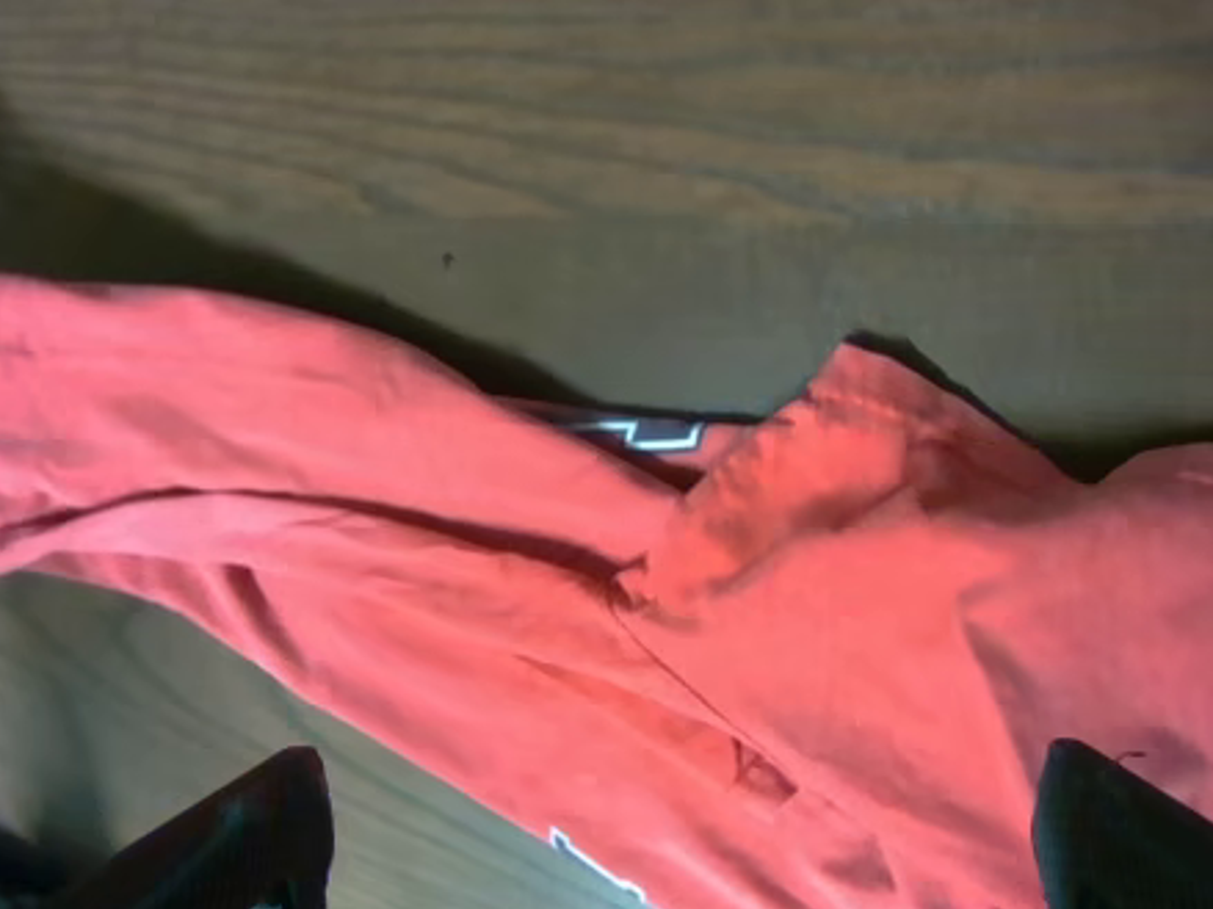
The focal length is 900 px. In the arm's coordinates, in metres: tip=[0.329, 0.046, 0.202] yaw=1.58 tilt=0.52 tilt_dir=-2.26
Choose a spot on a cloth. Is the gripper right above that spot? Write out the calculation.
Cloth: pixel (744, 650)
Going straight down, the gripper lands at: (929, 558)
Error right in the image ≈ -0.058 m
Error up in the image ≈ -0.035 m
Image right, in the arm's axes = (cos(yaw), sin(yaw)) = (cos(1.58), sin(1.58)) = (-0.009, 1.000)
Image up, in the arm's axes = (-sin(yaw), cos(yaw)) = (-1.000, -0.009)
Move = error right × image right + error up × image up = -0.058 × (-0.009, 1.000) + (-0.035) × (-1.000, -0.009) = (0.036, -0.058) m
New position = tip + move = (0.329, 0.046) + (0.036, -0.058) = (0.365, -0.012) m
Length of the move = √(0.036² + (-0.058)²) = 0.068 m
Lined up (within 0.02 m)? 0.068 ≥ 0.02, so no
